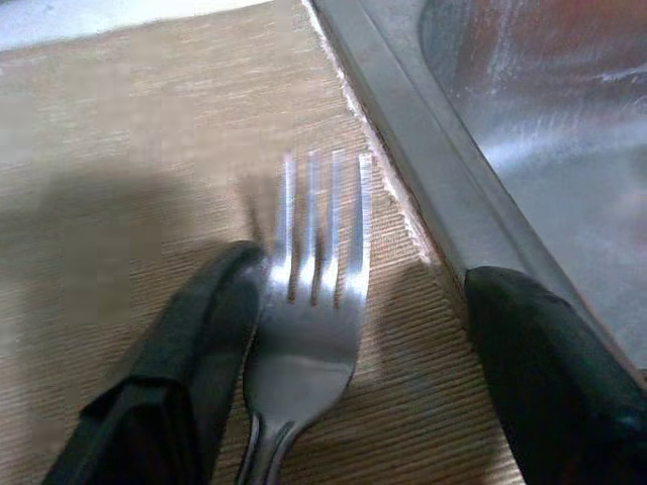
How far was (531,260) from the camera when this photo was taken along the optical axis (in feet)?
0.398

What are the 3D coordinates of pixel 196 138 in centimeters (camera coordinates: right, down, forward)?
(-4.9, -4.1, 15.8)

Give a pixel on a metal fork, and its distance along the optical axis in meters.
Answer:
(308, 314), 0.110 meters

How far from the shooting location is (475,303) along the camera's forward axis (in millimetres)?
94

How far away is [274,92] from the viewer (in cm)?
17.1

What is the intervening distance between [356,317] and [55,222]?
0.110 m

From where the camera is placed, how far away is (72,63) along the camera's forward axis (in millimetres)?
196

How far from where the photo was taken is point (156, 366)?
0.203 ft

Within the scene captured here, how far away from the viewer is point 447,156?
0.479 ft

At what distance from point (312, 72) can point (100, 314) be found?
128 millimetres

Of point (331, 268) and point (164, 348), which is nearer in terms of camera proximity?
point (164, 348)

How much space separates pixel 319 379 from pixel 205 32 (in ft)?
0.596

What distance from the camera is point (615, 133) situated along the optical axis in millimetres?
374

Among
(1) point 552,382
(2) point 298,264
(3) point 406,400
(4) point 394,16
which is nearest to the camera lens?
(1) point 552,382

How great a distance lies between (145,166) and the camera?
0.500 feet

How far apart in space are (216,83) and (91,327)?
4.48 inches

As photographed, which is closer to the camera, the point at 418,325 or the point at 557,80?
the point at 418,325

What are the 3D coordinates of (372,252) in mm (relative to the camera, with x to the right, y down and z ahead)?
(16, 2, 124)
